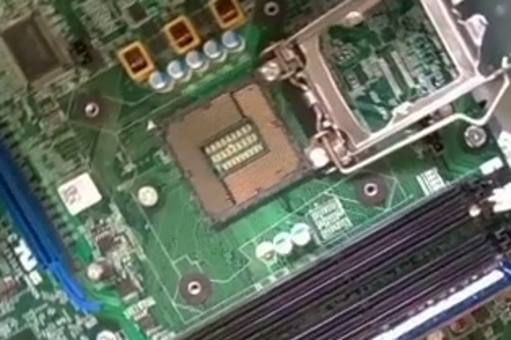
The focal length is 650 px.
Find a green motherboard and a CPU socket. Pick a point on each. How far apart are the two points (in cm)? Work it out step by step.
Green motherboard: at (119, 220), depth ~ 23.8 cm
CPU socket: at (228, 147), depth ~ 23.6 cm
Offset across the image ~ 4.9 cm
Depth offset = 23.8 - 23.6 = 0.2 cm
Straight-line distance = sqrt(offset across the image**2 + depth offset**2) = sqrt(4.9**2 + 0.2**2) = 4.9 cm
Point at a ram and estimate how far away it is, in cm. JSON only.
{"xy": [436, 313], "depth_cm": 22.1}
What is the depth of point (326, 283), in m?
0.236
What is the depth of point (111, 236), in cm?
23.9
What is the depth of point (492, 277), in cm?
22.0
